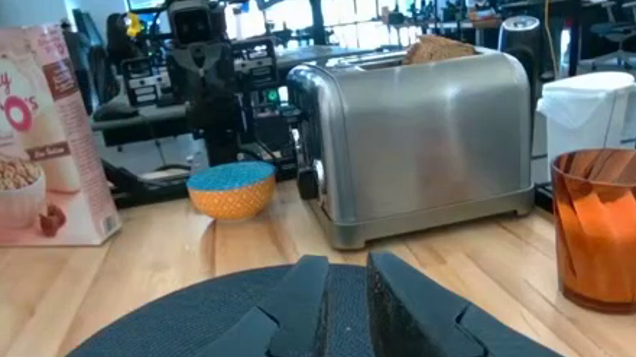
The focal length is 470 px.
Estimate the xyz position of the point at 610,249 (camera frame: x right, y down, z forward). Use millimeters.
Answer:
(216, 52, 347)

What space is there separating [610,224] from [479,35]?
16.474 ft

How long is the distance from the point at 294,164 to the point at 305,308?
70.0 centimetres

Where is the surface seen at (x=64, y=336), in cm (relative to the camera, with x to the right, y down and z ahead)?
(-23.2, 14.4, 41.7)

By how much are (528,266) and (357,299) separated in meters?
0.17

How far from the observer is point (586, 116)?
230.1cm

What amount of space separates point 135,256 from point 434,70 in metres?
0.41

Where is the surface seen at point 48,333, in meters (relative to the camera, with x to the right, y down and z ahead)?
(-0.252, 0.144, 0.425)

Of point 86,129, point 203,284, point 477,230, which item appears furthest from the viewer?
point 86,129

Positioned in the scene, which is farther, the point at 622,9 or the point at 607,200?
the point at 622,9

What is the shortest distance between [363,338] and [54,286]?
0.36 metres

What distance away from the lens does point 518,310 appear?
1.270 feet

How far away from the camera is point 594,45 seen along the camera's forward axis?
4.94m

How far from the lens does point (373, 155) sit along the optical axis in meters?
0.48

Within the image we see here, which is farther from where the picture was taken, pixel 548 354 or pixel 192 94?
pixel 192 94

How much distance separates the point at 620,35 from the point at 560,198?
5.52 m

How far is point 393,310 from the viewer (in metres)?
0.08

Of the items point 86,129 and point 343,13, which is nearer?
point 86,129

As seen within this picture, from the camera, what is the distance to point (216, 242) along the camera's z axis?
572 mm

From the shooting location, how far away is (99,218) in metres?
0.60

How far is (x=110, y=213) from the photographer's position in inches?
24.43

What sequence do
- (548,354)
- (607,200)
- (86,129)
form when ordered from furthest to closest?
(86,129) > (607,200) > (548,354)

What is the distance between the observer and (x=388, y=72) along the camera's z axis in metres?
0.49
